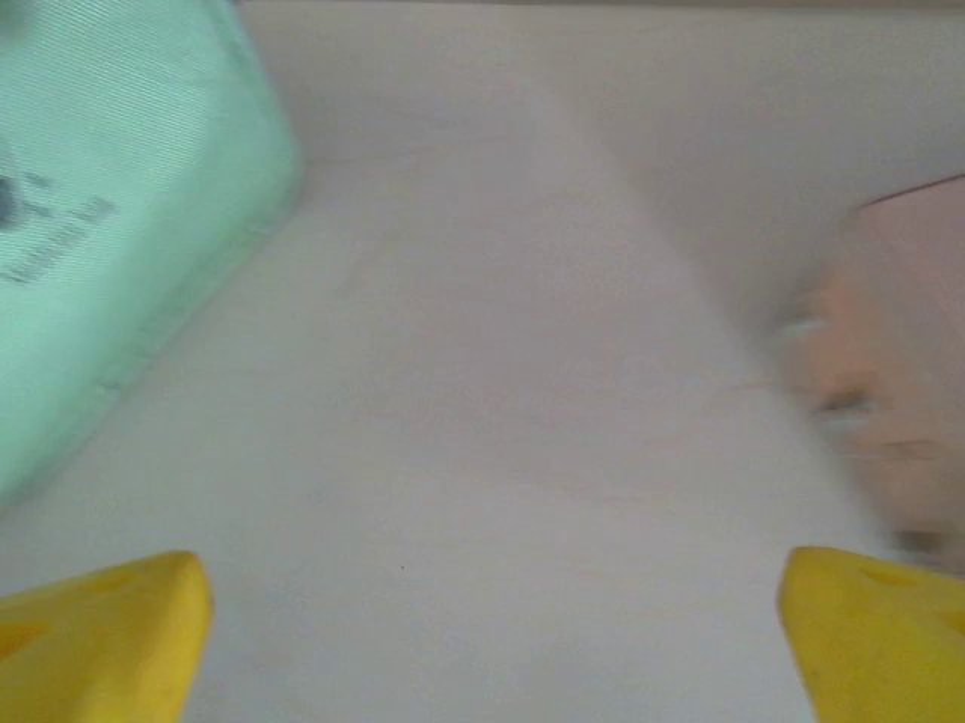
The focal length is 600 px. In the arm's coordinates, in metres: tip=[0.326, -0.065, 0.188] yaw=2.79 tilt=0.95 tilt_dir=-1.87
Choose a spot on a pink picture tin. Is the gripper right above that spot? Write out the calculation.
Pink picture tin: at (897, 392)
Where the gripper would land: (525, 644)
Error right in the image ~ 0.143 m
Error up in the image ~ 0.079 m
Image right, in the arm's axes = (cos(yaw), sin(yaw)) = (cos(2.79), sin(2.79)) = (-0.939, 0.344)
Image up, in the arm's axes = (-sin(yaw), cos(yaw)) = (-0.344, -0.939)
Move = error right * image right + error up * image up = 0.143 * (-0.939, 0.344) + 0.079 * (-0.344, -0.939) = (-0.161, -0.025) m
New position = tip + move = (0.326, -0.065) + (-0.161, -0.025) = (0.165, -0.090) m
Length of the move = sqrt((-0.161)**2 + (-0.025)**2) = 0.163 m
Lined up (within 0.02 m)? 0.163 >= 0.02, so no
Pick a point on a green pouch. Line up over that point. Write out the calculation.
Green pouch: at (106, 226)
Where the gripper would land: (525, 644)
Error right in the image ~ -0.189 m
Error up in the image ~ 0.176 m
Image right, in the arm's axes = (cos(yaw), sin(yaw)) = (cos(2.79), sin(2.79)) = (-0.939, 0.344)
Image up, in the arm's axes = (-sin(yaw), cos(yaw)) = (-0.344, -0.939)
Move = error right * image right + error up * image up = -0.189 * (-0.939, 0.344) + 0.176 * (-0.344, -0.939) = (0.117, -0.230) m
New position = tip + move = (0.326, -0.065) + (0.117, -0.230) = (0.443, -0.295) m
Length of the move = sqrt(0.117**2 + (-0.230)**2) = 0.258 m
Lined up before the move (within 0.02 m)? 0.258 >= 0.02, so no
